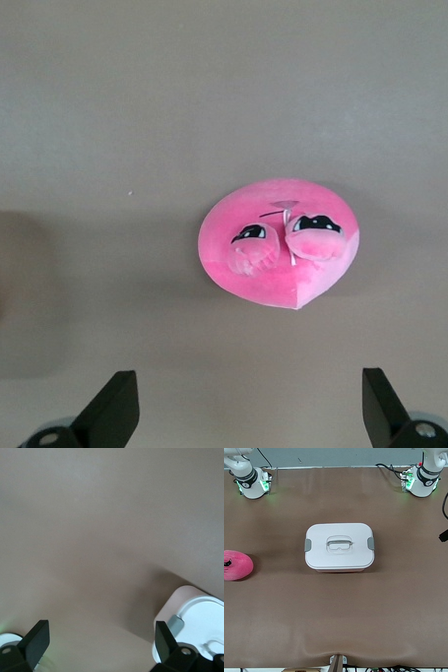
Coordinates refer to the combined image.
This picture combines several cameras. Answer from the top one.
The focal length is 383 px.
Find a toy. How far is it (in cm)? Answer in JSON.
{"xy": [279, 241], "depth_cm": 35.4}
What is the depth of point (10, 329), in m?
0.561
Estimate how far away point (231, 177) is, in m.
0.508
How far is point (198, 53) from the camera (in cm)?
47.9
